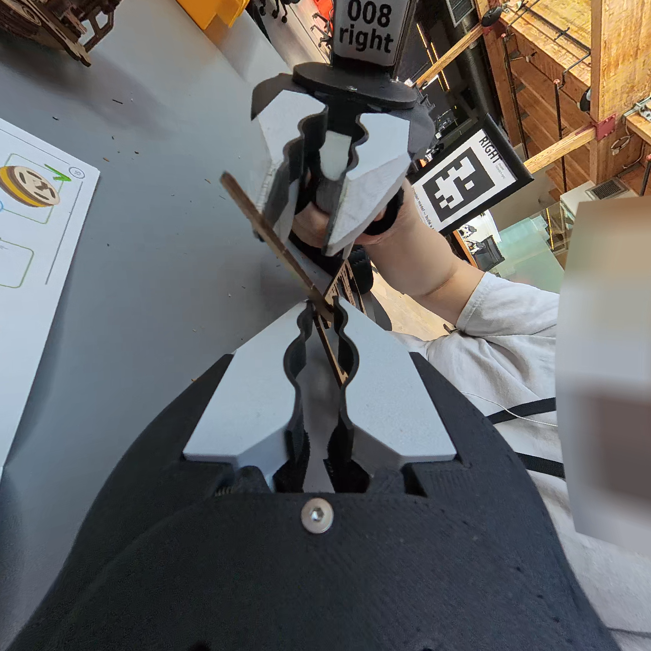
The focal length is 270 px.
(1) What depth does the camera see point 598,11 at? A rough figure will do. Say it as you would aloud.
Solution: two hundred ninety-six centimetres
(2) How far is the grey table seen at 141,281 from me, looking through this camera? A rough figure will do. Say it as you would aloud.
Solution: fifteen centimetres
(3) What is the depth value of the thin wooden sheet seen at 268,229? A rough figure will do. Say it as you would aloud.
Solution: nine centimetres
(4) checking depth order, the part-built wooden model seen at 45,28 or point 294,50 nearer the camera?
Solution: the part-built wooden model seen at 45,28
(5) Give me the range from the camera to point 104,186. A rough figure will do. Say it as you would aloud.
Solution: sixteen centimetres
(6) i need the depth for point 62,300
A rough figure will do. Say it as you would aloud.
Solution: twelve centimetres
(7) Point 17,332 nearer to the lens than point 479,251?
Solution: yep
